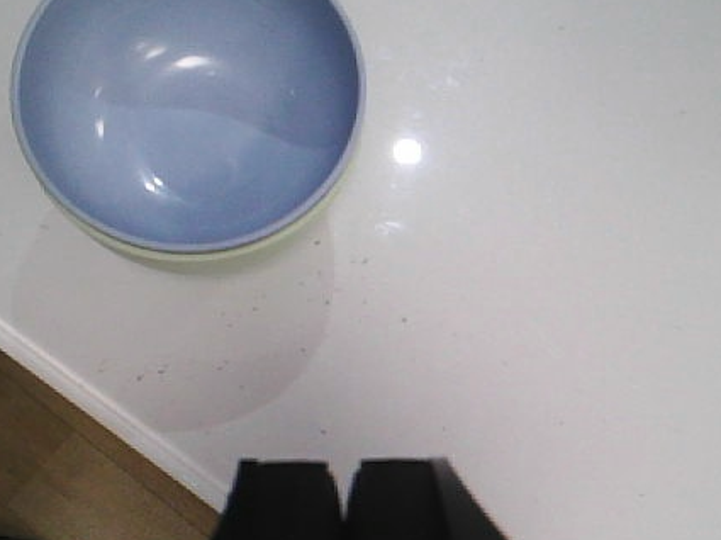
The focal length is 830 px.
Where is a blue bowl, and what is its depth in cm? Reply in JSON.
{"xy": [189, 87], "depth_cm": 37.6}
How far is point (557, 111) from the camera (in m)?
0.41
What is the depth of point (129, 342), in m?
0.36
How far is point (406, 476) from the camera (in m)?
0.11
